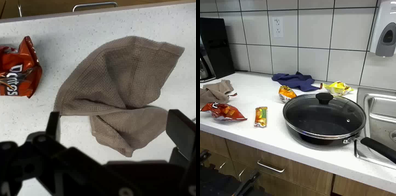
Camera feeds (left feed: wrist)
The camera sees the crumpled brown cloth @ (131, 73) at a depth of 0.415 m.
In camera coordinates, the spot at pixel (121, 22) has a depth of 0.352 m.
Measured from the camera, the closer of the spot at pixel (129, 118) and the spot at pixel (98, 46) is the spot at pixel (98, 46).
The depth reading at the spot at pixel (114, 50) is 0.365 m.
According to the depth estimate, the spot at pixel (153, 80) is 0.440 m from the camera.
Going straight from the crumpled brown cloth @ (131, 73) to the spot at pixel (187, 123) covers 0.282 m.
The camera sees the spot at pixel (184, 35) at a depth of 0.413 m.
